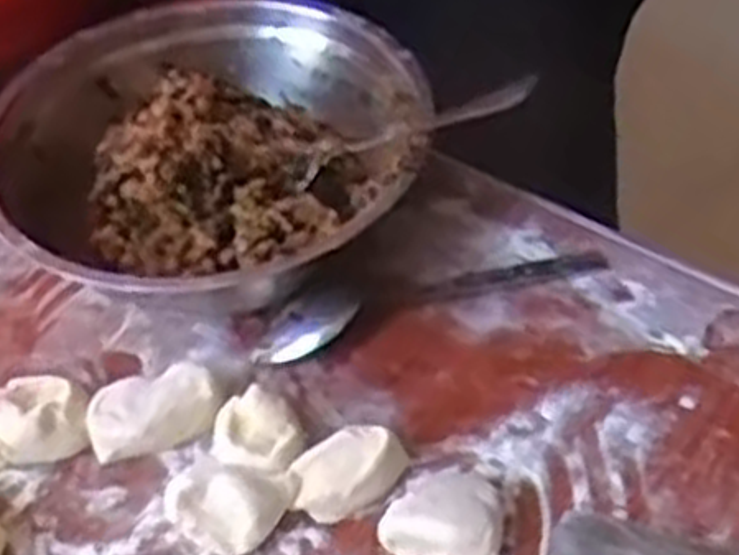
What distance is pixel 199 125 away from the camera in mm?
690

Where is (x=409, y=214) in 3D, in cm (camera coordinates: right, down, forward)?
(2.3, -3.6, 72.4)

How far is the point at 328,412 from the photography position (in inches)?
24.64

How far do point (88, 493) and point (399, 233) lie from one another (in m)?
0.227

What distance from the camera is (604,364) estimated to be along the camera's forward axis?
63.2 centimetres

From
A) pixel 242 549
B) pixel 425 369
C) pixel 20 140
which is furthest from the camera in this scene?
pixel 20 140

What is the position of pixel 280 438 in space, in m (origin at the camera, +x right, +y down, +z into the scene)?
(-0.042, 0.076, 0.584)

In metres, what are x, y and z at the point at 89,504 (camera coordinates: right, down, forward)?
(-0.134, 0.109, 0.597)

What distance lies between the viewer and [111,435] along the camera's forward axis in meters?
0.602

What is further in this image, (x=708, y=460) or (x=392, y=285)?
(x=392, y=285)

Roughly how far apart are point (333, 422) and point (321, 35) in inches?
10.11

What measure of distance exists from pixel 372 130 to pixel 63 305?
0.209 meters

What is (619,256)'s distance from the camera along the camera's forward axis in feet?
2.260

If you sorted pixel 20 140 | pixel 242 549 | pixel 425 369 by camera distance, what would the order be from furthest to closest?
pixel 20 140, pixel 425 369, pixel 242 549

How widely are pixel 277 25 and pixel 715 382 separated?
1.125ft

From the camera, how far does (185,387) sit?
607 mm

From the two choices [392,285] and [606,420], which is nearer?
[606,420]

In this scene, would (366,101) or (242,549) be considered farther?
(366,101)

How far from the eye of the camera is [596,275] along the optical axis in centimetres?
67.8

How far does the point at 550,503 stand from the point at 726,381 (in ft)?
0.391

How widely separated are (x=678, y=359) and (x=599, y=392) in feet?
0.157

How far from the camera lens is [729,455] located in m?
0.588

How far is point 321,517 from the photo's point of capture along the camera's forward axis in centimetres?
57.7
